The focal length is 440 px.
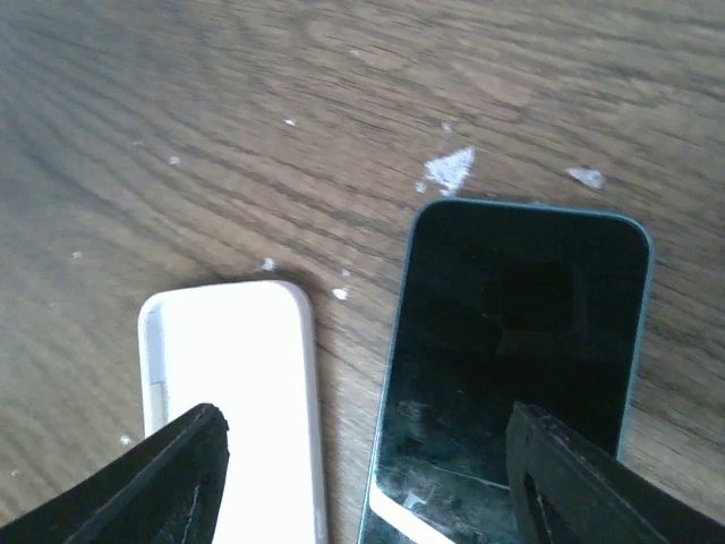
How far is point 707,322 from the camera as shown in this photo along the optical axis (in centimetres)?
12.3

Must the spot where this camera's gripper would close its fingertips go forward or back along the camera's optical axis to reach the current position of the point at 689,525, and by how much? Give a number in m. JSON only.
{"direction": "back", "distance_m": 0.042}

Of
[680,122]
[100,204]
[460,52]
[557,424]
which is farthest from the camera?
[100,204]

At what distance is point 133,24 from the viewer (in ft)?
0.685

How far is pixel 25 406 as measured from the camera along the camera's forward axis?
0.744ft

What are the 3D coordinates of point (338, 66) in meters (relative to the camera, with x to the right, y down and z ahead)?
(-0.008, -0.078, 0.168)

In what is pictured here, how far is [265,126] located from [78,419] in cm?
16.7

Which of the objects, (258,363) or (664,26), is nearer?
(664,26)

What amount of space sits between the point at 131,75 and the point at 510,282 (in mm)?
196

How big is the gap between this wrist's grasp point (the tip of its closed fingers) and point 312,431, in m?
0.074

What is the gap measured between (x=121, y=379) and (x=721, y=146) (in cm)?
24.2

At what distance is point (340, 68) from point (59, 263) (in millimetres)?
171

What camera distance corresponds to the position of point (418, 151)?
155 mm

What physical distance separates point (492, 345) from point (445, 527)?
2.44 inches

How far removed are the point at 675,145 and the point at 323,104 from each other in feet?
0.385

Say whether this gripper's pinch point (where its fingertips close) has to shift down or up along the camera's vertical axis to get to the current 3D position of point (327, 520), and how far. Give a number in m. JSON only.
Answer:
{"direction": "down", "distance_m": 0.058}

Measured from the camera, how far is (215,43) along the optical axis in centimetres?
19.0

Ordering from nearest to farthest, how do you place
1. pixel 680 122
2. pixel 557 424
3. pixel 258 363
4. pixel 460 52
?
pixel 557 424 → pixel 680 122 → pixel 460 52 → pixel 258 363

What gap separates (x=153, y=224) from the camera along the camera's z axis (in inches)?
7.84

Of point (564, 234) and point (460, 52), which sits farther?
point (460, 52)

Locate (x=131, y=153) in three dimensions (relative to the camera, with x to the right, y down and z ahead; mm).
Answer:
(-107, -55, 206)

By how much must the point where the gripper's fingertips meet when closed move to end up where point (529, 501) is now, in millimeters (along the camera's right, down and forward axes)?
(32, 12, -7)

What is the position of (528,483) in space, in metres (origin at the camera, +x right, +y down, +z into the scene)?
(0.035, 0.044, 0.090)

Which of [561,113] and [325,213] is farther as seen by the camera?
[325,213]

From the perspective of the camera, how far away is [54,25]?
229 mm

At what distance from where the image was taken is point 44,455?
0.220 metres

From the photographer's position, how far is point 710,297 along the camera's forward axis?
12.3 centimetres
